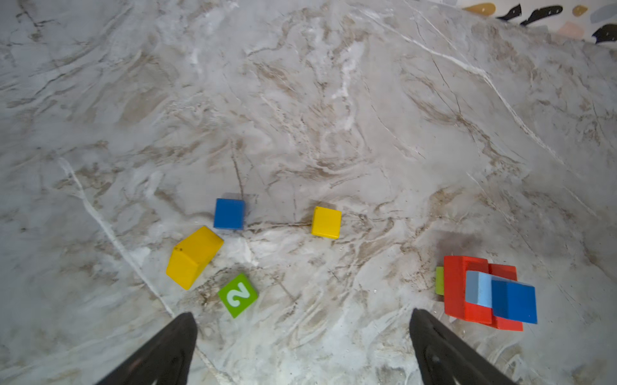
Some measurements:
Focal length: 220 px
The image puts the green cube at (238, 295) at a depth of 219 millimetres.
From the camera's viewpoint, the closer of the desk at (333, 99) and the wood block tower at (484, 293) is the wood block tower.
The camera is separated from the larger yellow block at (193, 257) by 209 millimetres.
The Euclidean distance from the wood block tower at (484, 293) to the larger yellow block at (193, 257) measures 279 millimetres.
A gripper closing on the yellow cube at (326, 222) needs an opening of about 33 millimetres.
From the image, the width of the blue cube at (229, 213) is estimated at 31 millimetres.
